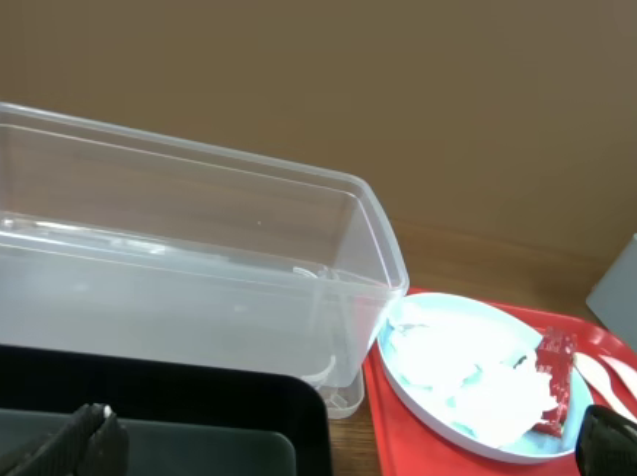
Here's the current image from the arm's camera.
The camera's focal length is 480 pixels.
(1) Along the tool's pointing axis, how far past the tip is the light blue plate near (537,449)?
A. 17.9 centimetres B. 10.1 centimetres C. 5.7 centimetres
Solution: A
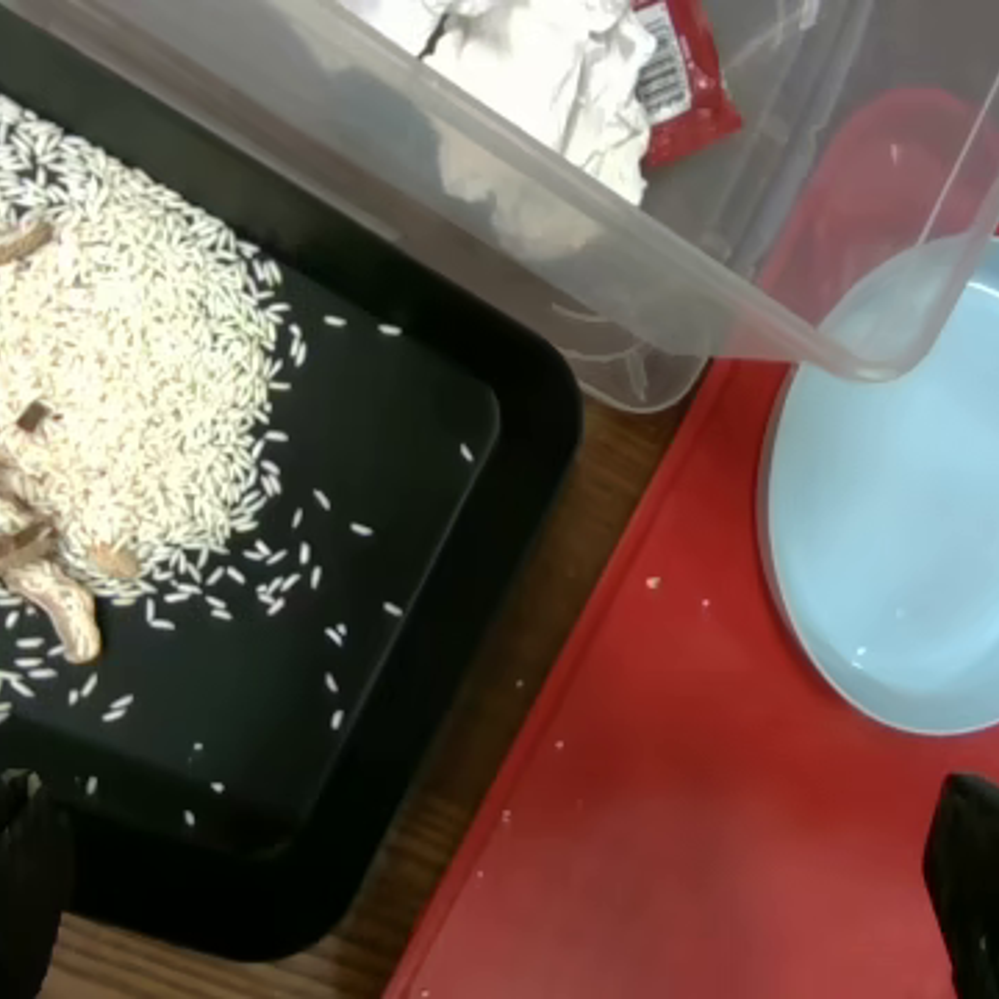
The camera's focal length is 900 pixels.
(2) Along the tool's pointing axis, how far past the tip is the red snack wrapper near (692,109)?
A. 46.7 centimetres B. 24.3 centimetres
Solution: B
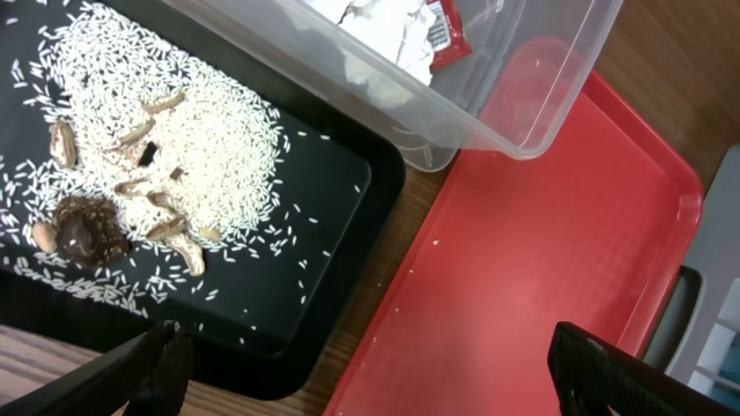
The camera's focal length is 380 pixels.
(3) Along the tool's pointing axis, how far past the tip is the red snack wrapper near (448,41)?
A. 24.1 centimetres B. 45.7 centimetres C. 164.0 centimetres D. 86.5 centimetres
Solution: A
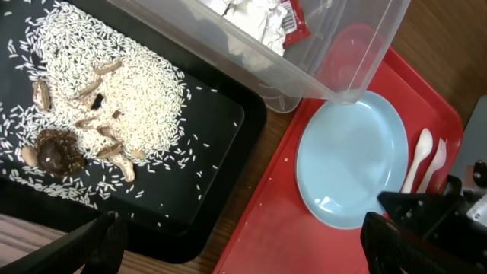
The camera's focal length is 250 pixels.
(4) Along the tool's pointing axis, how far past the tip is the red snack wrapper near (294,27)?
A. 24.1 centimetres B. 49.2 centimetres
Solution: A
